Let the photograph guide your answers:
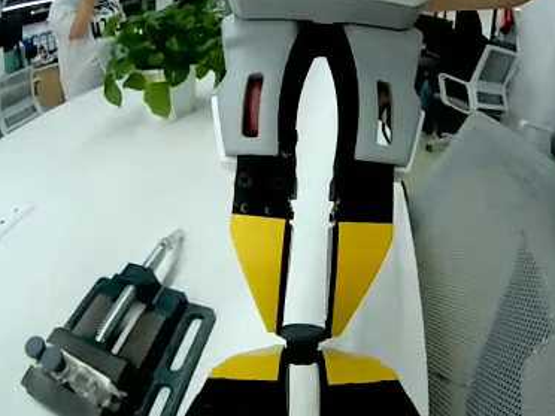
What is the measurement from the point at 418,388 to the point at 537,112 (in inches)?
77.95

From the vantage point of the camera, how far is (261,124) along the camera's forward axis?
116 mm

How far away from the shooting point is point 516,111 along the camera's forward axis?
151.0 cm

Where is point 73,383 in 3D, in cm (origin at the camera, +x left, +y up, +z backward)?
(13.5, -11.3, -15.1)

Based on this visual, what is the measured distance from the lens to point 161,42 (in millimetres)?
596

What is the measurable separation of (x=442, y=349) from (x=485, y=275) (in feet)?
0.257

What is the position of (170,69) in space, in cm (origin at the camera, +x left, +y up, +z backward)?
(23.8, 30.6, -62.3)

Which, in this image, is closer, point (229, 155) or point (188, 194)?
point (229, 155)

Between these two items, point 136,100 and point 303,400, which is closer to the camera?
point 303,400

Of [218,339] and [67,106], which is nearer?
[218,339]

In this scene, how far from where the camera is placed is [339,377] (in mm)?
85

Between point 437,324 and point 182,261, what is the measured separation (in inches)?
10.46

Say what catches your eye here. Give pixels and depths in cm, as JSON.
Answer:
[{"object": "dark rubber stopper", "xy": [300, 339], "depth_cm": 11.4}]

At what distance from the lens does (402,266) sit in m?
0.315

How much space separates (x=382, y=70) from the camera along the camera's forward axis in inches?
4.34

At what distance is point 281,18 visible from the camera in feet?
0.369

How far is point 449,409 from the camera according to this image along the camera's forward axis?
186mm

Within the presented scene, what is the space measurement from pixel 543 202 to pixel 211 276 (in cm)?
32.1
